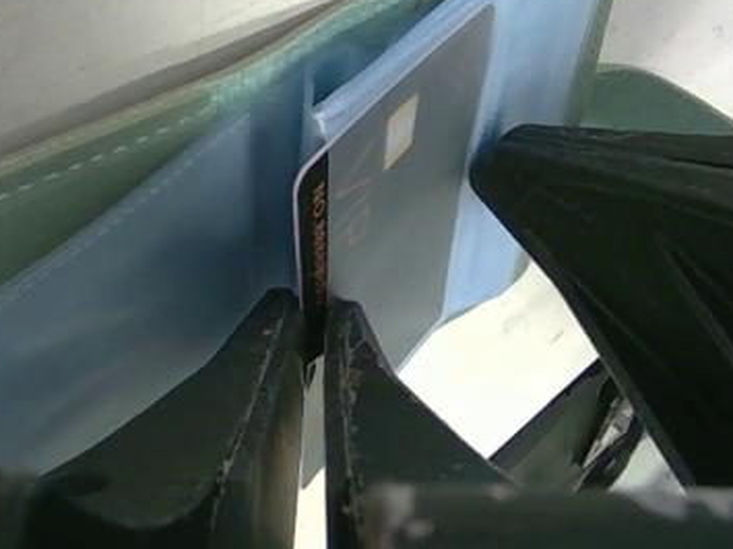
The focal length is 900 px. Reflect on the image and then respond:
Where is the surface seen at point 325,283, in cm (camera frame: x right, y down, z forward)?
(-0.7, 0.1, 14.9)

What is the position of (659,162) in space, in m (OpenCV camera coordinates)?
(0.051, -0.020, 0.156)

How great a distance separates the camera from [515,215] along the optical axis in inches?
6.94

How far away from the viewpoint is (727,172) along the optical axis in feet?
0.493

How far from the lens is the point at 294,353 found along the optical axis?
0.419 feet

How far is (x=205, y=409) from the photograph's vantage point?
95mm

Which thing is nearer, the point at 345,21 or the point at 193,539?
the point at 193,539

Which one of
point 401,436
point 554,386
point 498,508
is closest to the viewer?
point 498,508

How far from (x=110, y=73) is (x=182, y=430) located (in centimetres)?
4.5

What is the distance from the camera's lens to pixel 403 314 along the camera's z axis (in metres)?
0.189

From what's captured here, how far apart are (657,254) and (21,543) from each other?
0.456ft

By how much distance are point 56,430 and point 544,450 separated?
0.316 m

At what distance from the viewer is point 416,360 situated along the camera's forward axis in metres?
0.234

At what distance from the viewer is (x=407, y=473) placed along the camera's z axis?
79 mm

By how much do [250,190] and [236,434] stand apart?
0.176ft

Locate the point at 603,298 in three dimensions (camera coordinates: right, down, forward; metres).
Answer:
(0.045, 0.004, 0.172)

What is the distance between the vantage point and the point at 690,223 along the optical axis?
0.150 m

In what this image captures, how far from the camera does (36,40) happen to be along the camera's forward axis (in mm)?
95

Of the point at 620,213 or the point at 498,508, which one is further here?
the point at 620,213

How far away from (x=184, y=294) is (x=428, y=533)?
10.8 cm

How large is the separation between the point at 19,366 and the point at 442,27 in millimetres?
80

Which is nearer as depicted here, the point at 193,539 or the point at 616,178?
the point at 193,539

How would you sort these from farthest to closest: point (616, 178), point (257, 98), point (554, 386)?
point (554, 386), point (616, 178), point (257, 98)
